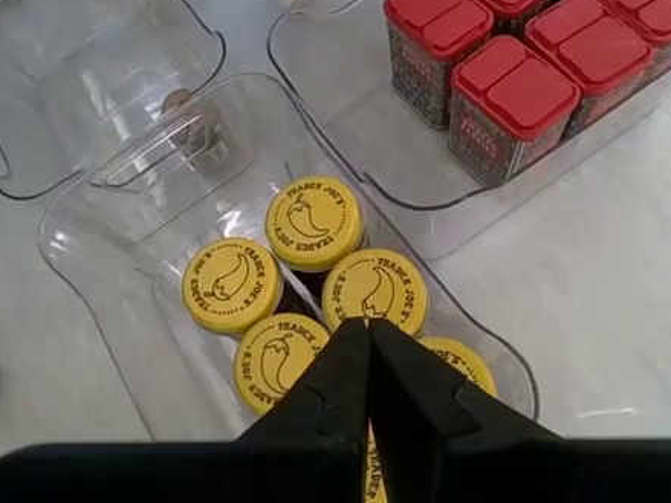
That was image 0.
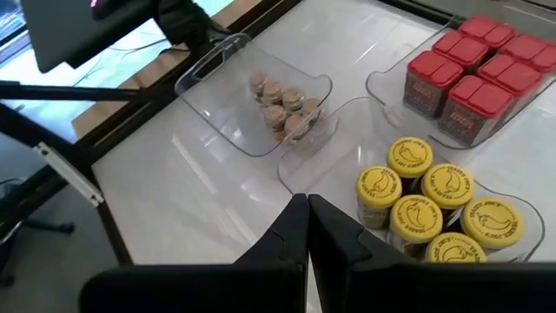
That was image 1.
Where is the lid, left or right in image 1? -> right
